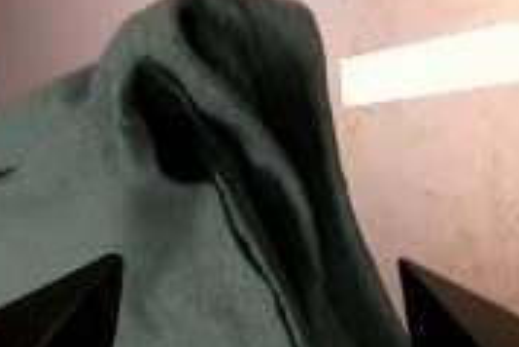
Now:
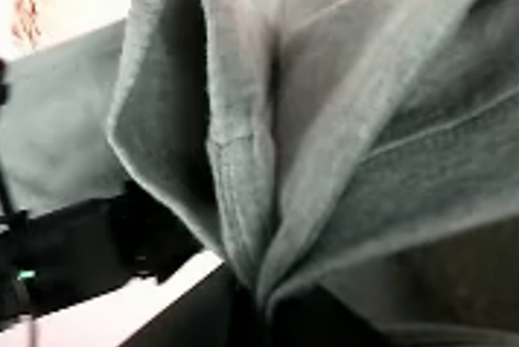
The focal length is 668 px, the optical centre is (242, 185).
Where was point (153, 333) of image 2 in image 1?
on the gripper
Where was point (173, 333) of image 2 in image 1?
on the gripper
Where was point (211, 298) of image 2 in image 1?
on the gripper
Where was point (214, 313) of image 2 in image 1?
on the gripper
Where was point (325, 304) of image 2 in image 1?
on the gripper
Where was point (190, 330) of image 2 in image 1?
on the gripper
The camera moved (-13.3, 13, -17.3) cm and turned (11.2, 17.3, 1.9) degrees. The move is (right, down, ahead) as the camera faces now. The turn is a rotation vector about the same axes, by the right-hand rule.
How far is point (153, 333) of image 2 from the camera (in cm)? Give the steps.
Match in image 1: it moves with the camera, so can't triangulate
Depth by eye ≈ 11.9 cm
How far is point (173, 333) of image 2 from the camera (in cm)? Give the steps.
Match in image 1: it moves with the camera, so can't triangulate
Depth by eye ≈ 11.9 cm
